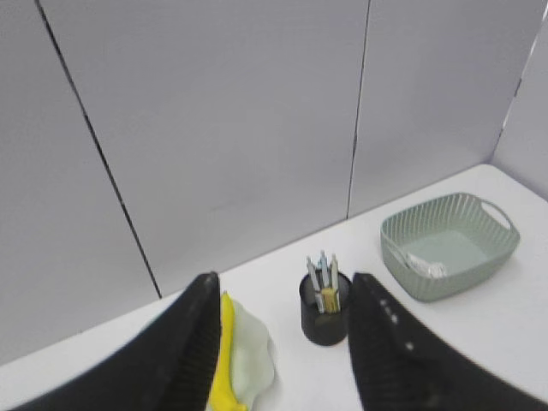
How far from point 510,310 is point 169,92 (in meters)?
0.635

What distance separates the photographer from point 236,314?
0.669 m

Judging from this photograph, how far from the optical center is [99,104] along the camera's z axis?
0.498m

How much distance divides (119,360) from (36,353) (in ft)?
2.487

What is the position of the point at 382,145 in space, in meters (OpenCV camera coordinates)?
(0.200, -0.082, 0.781)

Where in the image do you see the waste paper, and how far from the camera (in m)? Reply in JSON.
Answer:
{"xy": [425, 266], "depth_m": 0.742}

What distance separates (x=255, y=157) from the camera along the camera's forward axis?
0.658 metres

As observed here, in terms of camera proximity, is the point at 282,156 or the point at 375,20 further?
the point at 282,156

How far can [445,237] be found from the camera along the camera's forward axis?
2.677ft

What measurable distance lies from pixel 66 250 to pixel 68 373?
0.708ft

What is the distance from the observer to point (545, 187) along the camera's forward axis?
2.880ft

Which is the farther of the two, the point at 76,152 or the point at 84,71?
the point at 76,152

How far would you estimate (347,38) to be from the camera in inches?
23.69

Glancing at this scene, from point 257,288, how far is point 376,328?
2.260ft

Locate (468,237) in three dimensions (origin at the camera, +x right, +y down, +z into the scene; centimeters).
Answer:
(36.9, 9.1, 80.5)

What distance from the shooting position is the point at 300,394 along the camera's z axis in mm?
623

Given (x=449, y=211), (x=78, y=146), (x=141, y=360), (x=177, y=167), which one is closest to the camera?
(x=141, y=360)

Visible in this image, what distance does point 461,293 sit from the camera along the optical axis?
2.388 feet
